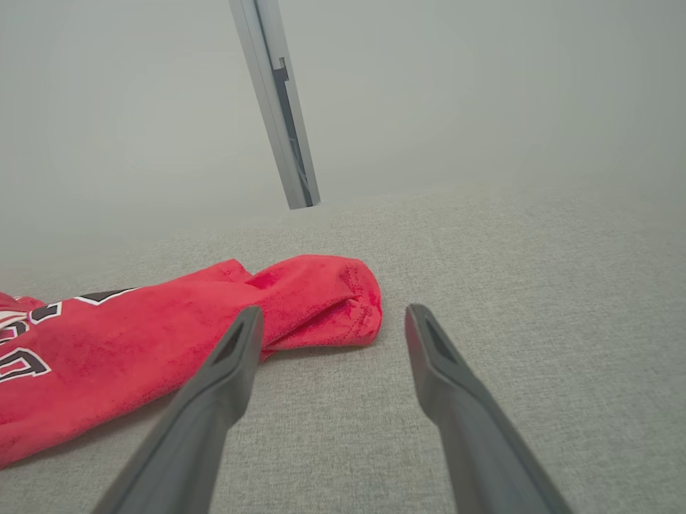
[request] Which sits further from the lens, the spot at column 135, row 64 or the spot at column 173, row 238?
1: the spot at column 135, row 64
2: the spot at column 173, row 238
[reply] 1
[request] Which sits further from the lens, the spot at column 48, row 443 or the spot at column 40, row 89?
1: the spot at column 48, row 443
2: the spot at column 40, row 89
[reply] 2
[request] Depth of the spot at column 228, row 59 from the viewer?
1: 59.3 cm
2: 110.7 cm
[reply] 1
